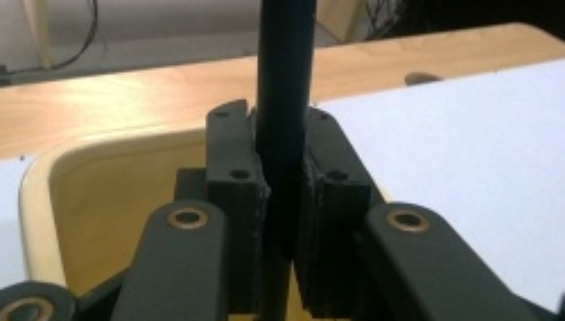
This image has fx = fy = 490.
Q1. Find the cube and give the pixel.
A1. can't see any cube

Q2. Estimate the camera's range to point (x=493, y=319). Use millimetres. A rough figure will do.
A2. ~59mm

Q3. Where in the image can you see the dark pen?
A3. (x=288, y=84)

